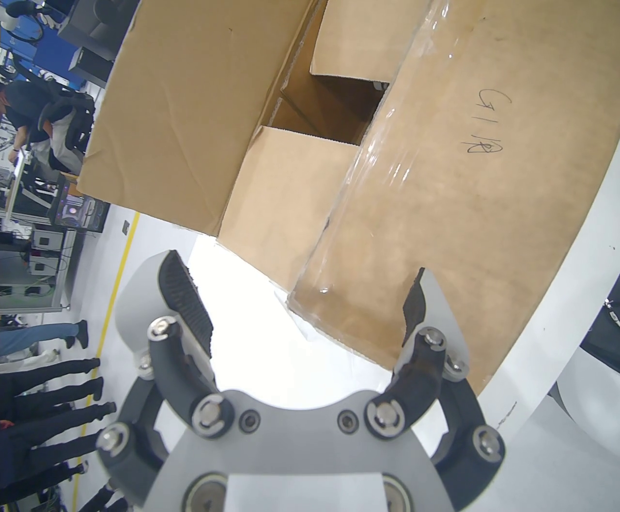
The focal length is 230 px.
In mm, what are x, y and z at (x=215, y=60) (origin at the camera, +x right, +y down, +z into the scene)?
(-70, -163, 182)

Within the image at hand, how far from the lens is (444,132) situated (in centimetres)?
13.5

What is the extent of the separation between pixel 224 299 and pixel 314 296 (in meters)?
0.337

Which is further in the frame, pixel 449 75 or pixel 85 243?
pixel 85 243

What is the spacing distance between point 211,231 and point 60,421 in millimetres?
2506

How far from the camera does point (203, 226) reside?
0.230m

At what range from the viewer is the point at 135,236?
6.819 feet

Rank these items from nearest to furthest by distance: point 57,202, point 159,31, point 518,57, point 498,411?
1. point 518,57
2. point 159,31
3. point 498,411
4. point 57,202

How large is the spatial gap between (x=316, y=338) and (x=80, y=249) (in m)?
3.781

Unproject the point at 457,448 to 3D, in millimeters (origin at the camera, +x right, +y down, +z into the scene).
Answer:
(44, 53, 60)

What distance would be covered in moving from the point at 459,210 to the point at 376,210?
0.046 metres

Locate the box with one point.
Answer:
(436, 194)

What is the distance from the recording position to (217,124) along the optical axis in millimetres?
201

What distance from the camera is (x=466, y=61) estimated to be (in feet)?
0.427

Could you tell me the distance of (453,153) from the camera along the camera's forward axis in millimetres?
132

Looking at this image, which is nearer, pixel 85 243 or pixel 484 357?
pixel 484 357

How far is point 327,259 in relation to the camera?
162 mm

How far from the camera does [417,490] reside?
0.045m
